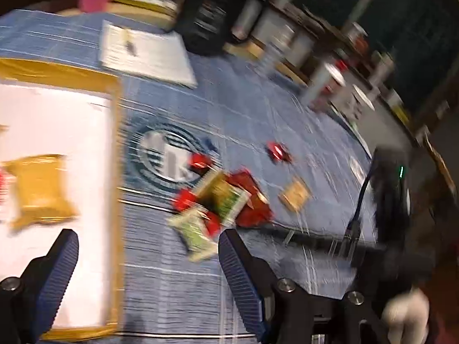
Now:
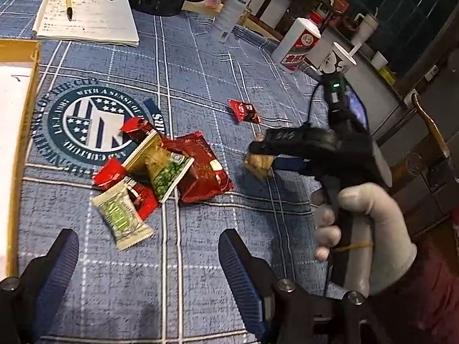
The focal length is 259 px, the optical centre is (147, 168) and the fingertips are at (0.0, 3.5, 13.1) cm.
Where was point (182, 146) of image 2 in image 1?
[236, 180]
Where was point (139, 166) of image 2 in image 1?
[206, 195]
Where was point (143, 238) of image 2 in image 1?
[210, 253]
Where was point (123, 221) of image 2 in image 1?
[196, 239]
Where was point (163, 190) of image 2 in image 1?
[224, 216]
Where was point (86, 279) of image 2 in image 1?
[165, 285]
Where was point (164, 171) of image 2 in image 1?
[226, 200]
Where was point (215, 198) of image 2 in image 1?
[262, 225]
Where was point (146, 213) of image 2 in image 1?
[212, 234]
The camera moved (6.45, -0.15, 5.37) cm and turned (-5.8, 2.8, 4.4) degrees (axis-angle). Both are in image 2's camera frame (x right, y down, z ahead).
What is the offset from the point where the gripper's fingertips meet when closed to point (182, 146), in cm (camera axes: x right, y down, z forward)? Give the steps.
Same point in image 1: (236, 180)
Lens distortion: too large to triangulate
Estimated depth ≈ 26.8 cm
Right of the camera = (x - centre x) * depth / focal length = (182 - 147) * 26.8 / 259 = 3.6 cm
Down from the camera = (y - centre y) * depth / focal length = (146 - 168) * 26.8 / 259 = -2.3 cm
From the fingertips = (right, down, depth) - fingertips = (3.6, -2.3, 26.8) - (0.0, 3.5, 13.1) = (3.6, -5.8, 13.7) cm
Between the fingers? no
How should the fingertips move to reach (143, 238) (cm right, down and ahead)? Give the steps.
Same point in image 1: (210, 253)
Lens distortion: too large to triangulate
Estimated depth ≈ 21.7 cm
Right of the camera = (x - centre x) * depth / focal length = (143 - 147) * 21.7 / 259 = -0.3 cm
Down from the camera = (y - centre y) * depth / focal length = (238 - 168) * 21.7 / 259 = 5.9 cm
From the fingertips = (right, down, depth) - fingertips = (-0.3, 5.9, 21.7) - (0.0, 3.5, 13.1) = (-0.3, 2.4, 8.6) cm
Between the fingers? no
